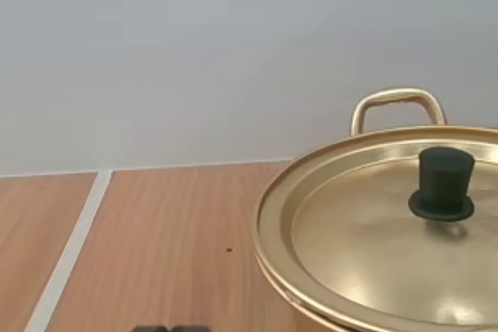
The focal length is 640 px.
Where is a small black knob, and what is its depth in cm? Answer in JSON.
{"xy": [446, 167], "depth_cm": 26.2}
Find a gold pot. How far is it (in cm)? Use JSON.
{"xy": [457, 269], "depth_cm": 24.5}
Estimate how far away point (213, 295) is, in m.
0.362
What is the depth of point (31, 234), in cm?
44.1
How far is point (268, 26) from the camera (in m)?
0.447
